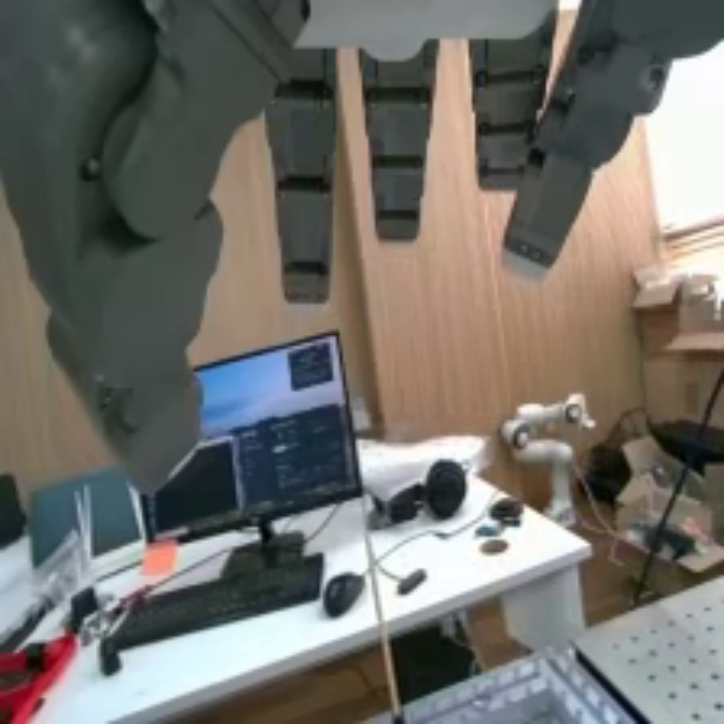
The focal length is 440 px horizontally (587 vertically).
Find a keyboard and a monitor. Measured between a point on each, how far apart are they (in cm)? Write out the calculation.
Keyboard: at (247, 593), depth ≈ 96.2 cm
Monitor: at (276, 434), depth ≈ 114.0 cm
Gap across the image ≈ 24.0 cm
Depth gap = 114.0 - 96.2 = 17.8 cm
Straight-line distance = sqrt(gap across the image^2 + depth gap^2) = sqrt(24.0^2 + 17.8^2) = 29.9 cm
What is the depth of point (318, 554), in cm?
105.6
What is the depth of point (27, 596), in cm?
122.8
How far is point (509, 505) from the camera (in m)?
1.08
